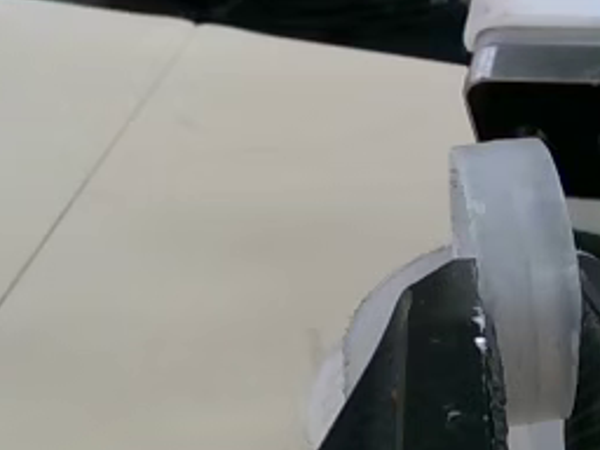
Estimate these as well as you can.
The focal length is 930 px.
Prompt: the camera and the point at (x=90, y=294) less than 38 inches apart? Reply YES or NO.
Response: YES

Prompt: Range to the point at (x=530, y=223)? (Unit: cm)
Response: About 9.1 centimeters.

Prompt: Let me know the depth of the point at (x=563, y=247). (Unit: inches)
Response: Looks like 3.5 inches.

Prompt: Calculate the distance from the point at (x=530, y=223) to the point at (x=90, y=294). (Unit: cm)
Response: That's roughly 38.6 centimeters.

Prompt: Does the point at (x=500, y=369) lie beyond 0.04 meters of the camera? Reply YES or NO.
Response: YES

